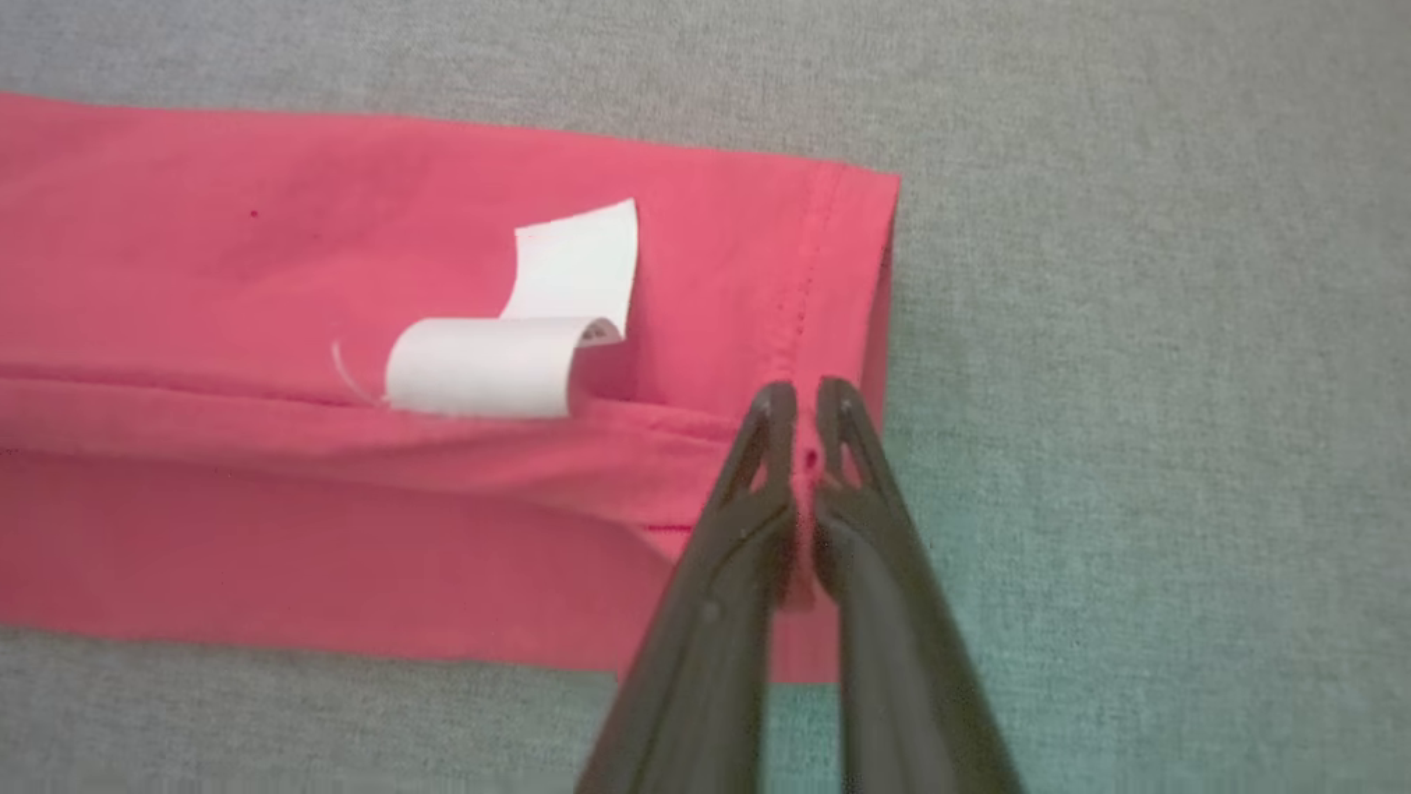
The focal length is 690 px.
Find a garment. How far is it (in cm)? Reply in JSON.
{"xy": [166, 489], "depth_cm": 13.5}
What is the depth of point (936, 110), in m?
0.191
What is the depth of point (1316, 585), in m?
0.150
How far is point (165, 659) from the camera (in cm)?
13.4
